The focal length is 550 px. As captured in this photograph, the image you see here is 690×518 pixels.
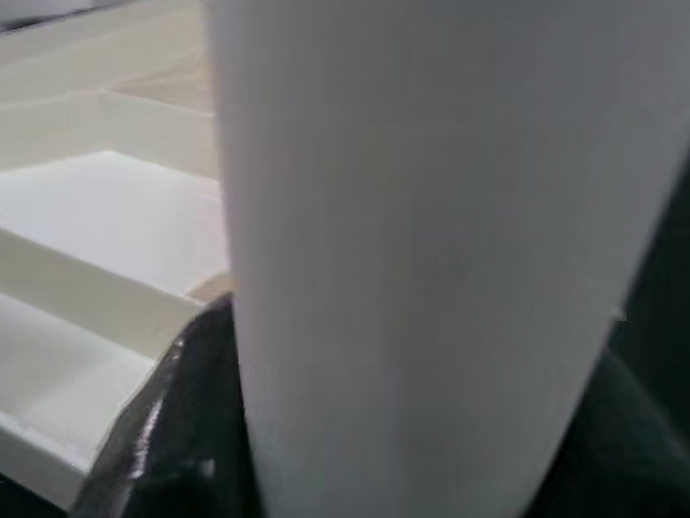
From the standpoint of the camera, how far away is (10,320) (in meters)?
0.180

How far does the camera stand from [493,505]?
0.058 meters

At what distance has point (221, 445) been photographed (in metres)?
0.056

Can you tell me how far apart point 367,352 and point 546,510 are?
0.030m

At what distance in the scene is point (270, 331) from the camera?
53 mm

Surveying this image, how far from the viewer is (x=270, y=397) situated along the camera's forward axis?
0.056 m

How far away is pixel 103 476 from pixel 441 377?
0.119 feet

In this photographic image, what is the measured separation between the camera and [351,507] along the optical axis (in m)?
0.057

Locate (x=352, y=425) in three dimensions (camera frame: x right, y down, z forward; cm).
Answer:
(0.1, 1.6, 5.3)

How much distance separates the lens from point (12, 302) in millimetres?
186

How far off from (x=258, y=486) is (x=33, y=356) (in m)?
0.137

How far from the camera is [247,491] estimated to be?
61mm

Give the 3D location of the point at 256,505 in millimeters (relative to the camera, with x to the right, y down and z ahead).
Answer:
(-10, 29, 64)

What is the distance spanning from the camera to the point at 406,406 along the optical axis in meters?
0.052

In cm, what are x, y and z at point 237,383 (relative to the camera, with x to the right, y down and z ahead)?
(-1.2, 1.4, 6.1)
